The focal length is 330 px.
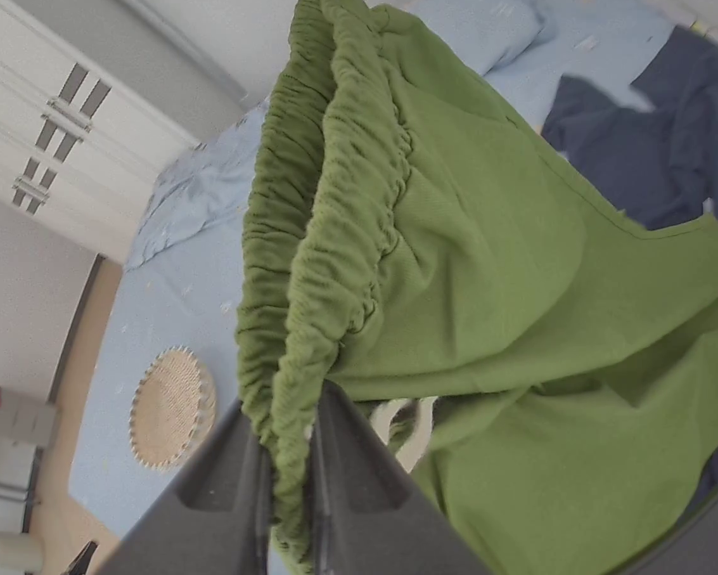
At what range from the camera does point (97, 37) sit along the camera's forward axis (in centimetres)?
79.5

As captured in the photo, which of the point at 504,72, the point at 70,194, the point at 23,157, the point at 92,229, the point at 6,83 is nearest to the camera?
the point at 504,72

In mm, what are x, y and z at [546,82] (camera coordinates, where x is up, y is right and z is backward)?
(344, 363, -501)

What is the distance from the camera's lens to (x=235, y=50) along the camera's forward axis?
4.223 ft

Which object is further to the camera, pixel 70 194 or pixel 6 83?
pixel 70 194

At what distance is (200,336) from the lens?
0.75 metres

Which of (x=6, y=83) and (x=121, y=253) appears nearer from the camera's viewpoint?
(x=6, y=83)

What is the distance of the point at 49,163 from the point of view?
3.843ft

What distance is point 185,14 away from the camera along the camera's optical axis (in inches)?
41.72

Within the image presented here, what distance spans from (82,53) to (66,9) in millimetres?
259

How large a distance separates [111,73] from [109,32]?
256 millimetres

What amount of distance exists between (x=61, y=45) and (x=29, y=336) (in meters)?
2.39

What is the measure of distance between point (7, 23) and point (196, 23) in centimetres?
88.2

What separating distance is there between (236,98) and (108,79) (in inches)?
29.84

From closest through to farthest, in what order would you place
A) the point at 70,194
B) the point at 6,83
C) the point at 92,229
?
1. the point at 6,83
2. the point at 70,194
3. the point at 92,229

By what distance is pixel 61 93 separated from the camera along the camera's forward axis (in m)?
0.85

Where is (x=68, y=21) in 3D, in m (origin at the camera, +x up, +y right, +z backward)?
(1.004, -1.096, -0.666)

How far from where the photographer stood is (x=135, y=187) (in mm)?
1436

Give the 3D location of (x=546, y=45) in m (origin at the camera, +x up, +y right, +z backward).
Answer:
(0.443, 0.404, -0.516)

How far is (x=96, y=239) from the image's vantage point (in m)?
1.85

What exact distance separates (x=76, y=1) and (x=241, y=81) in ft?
3.07

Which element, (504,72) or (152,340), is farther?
(152,340)

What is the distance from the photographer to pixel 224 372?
0.66 meters
